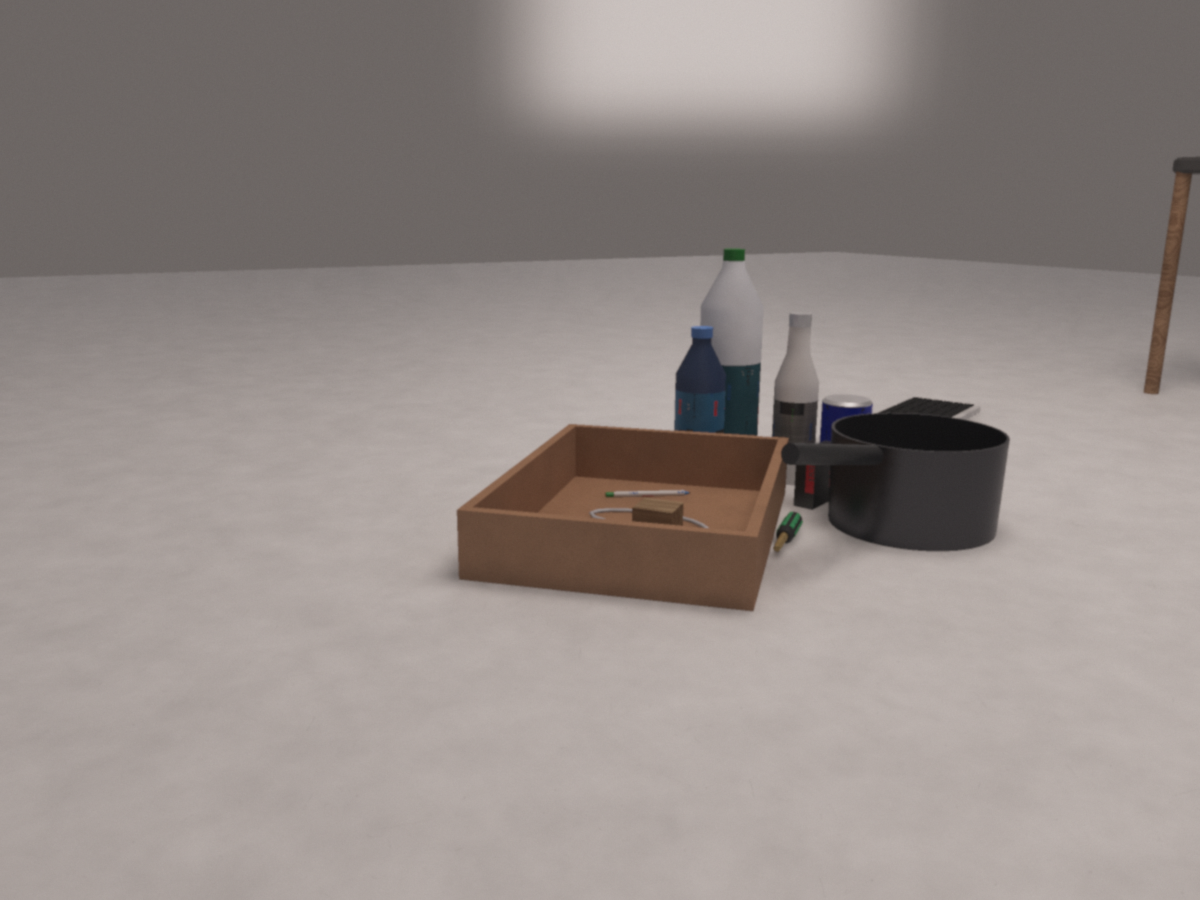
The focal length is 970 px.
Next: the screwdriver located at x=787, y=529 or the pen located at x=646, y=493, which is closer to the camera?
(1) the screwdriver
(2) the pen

(1) the screwdriver

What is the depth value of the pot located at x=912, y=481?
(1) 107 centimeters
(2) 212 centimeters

(1) 107 centimeters

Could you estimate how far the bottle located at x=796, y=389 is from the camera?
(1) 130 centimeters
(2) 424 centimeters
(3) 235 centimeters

(1) 130 centimeters

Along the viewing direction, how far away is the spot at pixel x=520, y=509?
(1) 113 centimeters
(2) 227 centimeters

(1) 113 centimeters

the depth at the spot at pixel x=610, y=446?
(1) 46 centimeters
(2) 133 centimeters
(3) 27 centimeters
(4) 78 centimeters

(2) 133 centimeters

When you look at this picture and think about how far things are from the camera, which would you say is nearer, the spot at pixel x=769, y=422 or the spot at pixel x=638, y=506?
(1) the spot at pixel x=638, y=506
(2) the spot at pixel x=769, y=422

(1) the spot at pixel x=638, y=506

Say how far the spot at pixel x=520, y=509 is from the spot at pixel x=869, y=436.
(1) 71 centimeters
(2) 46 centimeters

(2) 46 centimeters

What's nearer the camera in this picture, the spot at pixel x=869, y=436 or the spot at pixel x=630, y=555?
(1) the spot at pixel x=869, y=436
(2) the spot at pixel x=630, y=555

(2) the spot at pixel x=630, y=555

